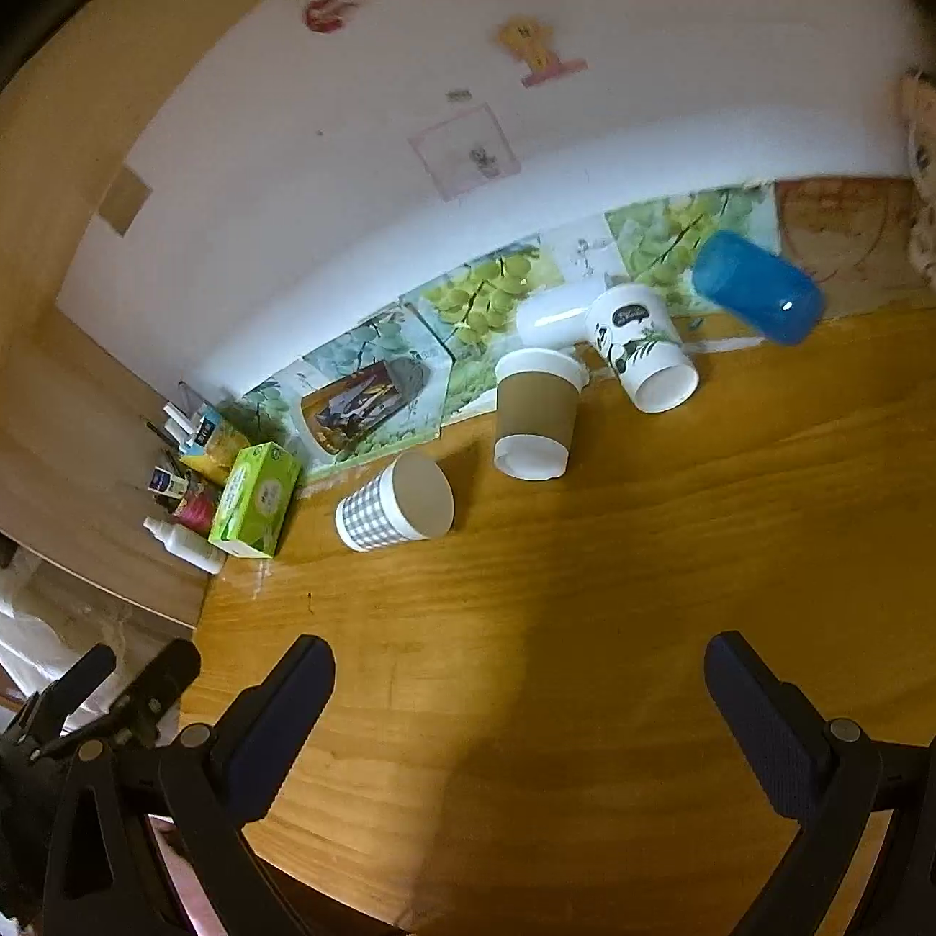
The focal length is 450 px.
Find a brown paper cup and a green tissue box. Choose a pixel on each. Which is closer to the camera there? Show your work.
Brown paper cup: pixel (540, 384), depth ~ 30.9 cm
Green tissue box: pixel (260, 485), depth ~ 44.7 cm
Depths: 30.9 < 44.7
Closer: brown paper cup
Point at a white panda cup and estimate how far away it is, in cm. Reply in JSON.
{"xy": [631, 330], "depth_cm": 29.4}
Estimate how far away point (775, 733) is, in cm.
7.1
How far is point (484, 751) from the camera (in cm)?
26.2
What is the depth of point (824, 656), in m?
0.200
